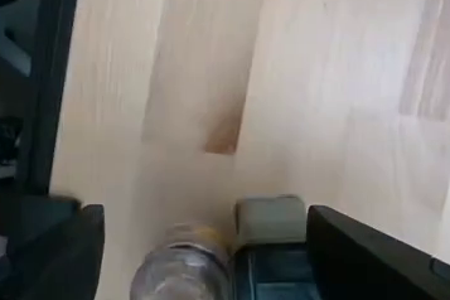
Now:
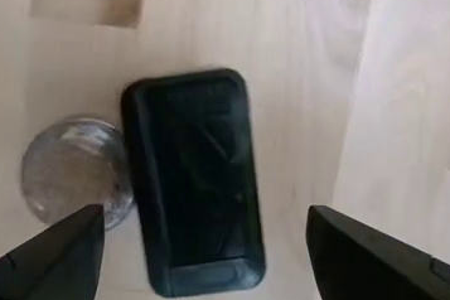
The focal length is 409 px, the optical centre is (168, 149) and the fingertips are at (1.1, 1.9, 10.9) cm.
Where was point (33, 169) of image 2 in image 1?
[144, 287]
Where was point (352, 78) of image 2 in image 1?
[437, 217]
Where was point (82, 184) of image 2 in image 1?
out of view
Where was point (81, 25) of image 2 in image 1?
[185, 149]
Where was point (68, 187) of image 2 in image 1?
out of view
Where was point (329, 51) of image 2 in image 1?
[414, 188]
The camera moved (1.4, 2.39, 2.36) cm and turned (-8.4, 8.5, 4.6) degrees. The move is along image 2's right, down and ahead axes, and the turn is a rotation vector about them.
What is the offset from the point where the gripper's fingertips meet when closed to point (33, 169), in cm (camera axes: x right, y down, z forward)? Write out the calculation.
In image 1: (144, 287)
Lens distortion: small
Without the rotation = (144, 287) rotated by (8.4, -8.5, -4.6) degrees = (93, 229)
Shift in x = 93 - 33 = 60 px
Pixels from centre = 93 - 168 = -75 px
Depth = (focal length * move right - pixels from centre * move ahead) / shift = (409 * 1.4 - (-75) * 2.36) / 60 = (572.6 - (-177)) / 60 = 749.6 / 60 = 12.5 cm
Right of the camera = (x - centre x) * depth / focal length = (33 - 168) * 12.5 / 409 = -4.1 cm
Down from the camera = (y - centre y) * depth / focal length = (169 - 149) * 12.5 / 409 = 0.6 cm
Offset = (right, down, depth) - fingertips = (-4.1, 0.6, 12.5) - (1.1, 1.9, 10.9) = (-5.2, -1.3, 1.6) cm
Would the fingertips close on that exact spot? no
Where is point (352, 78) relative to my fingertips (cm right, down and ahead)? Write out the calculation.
In image 1: (437, 217)
Lens distortion: small
Without the rotation = (437, 217) rotated by (8.4, -8.5, -4.6) degrees = (357, 136)
Shift in y = 136 - 78 = 58 px
Pixels from centre = 136 - 149 = -13 px
Depth = (focal length * move down - pixels from centre * move ahead) / shift = (409 * 2.39 - (-13) * 2.36) / 58 = (977.51 - (-30.68)) / 58 = 1008.19 / 58 = 17.4 cm
Right of the camera = (x - centre x) * depth / focal length = (352 - 168) * 17.4 / 409 = 7.8 cm
Down from the camera = (y - centre y) * depth / focal length = (78 - 149) * 17.4 / 409 = -3.0 cm
Offset = (right, down, depth) - fingertips = (7.8, -3.0, 17.4) - (1.1, 1.9, 10.9) = (6.7, -4.9, 6.5) cm
Would the fingertips close on that exact spot? no
